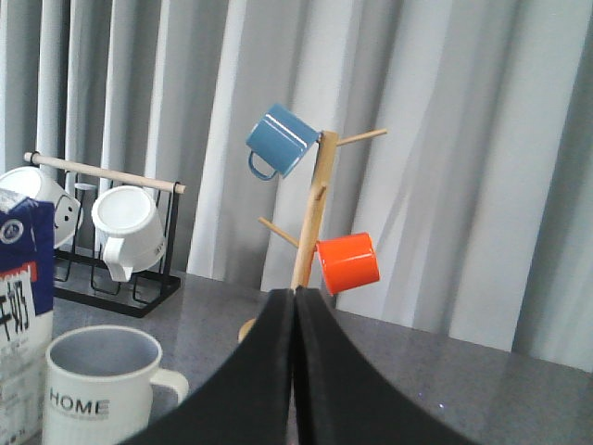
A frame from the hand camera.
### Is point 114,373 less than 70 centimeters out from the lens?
yep

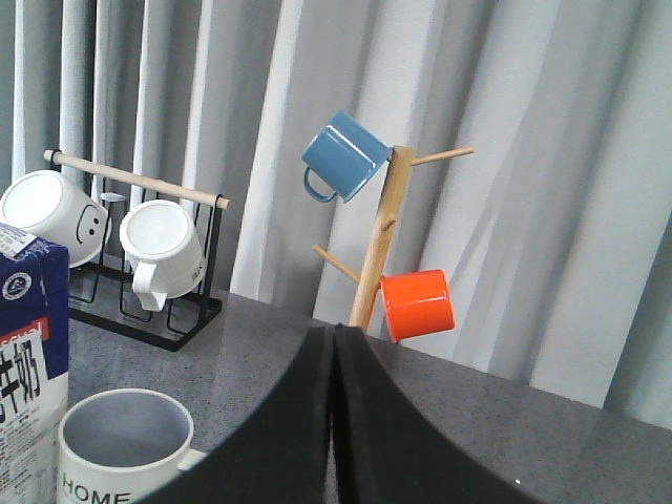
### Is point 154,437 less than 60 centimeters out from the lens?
yep

